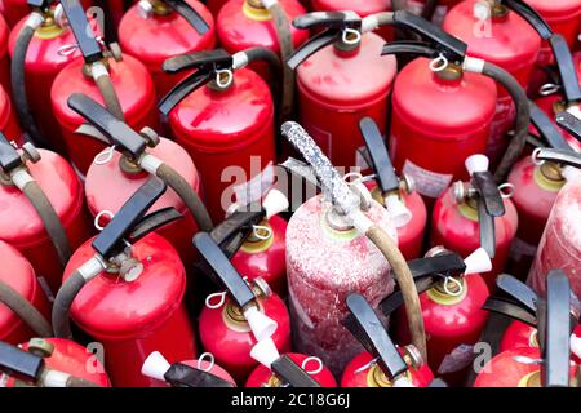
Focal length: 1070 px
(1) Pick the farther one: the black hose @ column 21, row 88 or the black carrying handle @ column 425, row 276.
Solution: The farther one is the black hose.
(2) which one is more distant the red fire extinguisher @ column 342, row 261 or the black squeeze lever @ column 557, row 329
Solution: Probably the red fire extinguisher.
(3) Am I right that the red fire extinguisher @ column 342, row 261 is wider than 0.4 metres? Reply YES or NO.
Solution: NO
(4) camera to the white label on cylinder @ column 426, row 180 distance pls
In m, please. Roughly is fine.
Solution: 1.8 metres from the camera.
